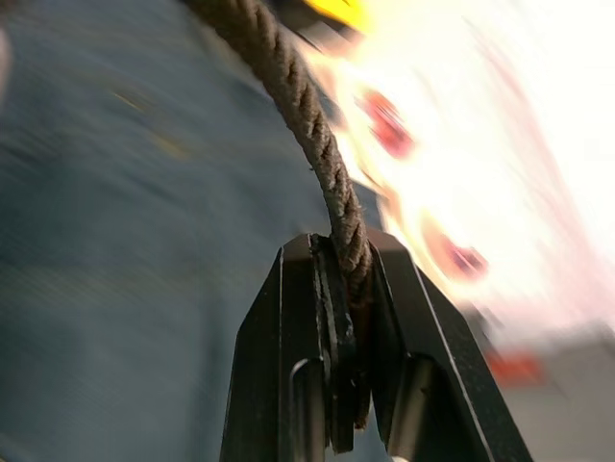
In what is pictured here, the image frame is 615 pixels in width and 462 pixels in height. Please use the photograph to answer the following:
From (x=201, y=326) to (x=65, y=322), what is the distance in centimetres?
7.0

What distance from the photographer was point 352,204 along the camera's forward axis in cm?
6.9

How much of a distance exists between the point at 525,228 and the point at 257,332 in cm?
62.0

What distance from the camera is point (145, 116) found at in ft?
0.76

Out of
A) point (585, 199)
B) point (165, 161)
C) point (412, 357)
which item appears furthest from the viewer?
point (585, 199)

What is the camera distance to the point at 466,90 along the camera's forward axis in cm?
58.7

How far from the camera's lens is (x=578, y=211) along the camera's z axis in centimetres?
54.3

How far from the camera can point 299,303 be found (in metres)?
0.06

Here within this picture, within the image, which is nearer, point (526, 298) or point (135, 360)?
point (135, 360)

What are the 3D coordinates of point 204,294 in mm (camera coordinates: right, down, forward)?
(-60, 38, 217)

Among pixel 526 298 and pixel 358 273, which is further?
pixel 526 298

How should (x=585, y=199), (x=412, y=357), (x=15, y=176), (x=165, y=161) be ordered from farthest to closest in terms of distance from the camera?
(x=585, y=199) > (x=165, y=161) > (x=15, y=176) > (x=412, y=357)

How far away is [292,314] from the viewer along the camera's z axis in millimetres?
62

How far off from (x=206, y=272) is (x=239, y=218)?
5.5 cm

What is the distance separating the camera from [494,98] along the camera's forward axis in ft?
1.88

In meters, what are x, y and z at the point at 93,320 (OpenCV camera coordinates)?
(-0.094, 0.041, 0.164)

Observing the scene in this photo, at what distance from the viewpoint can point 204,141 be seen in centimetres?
26.6

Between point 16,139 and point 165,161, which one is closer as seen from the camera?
point 16,139

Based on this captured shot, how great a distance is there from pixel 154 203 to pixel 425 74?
0.54m

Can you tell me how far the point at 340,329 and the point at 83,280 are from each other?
0.15 m

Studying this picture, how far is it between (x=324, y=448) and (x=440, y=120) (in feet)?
2.05

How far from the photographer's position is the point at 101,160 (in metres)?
0.20

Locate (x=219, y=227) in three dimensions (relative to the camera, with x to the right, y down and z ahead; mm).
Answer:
(-57, 0, 246)
